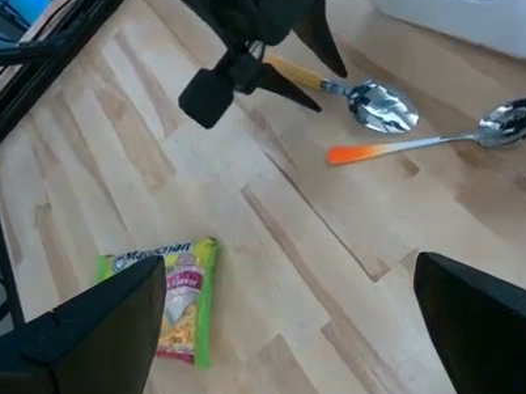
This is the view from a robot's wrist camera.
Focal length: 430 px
Prompt: Still short of the spoon at column 516, row 121 after the jaws advance 100 mm straight ahead?
Response: Yes

Prompt: Calculate the end-effector-frame translation, excluding approach, that aligns the gripper with the spoon at column 516, row 121. I need it in mm. Digits only. Use signs: + is left and up.
Response: (-168, 7)

Prompt: For alignment with the snack bag at column 190, row 255, what lateral step should the arm take? I need it in mm. Digits only. Use signs: + is left.
Response: 75

Prompt: How far ahead of the fingertips, along the approach axis, is the snack bag at column 190, row 255? I need it in mm. Digits only.
Response: 252

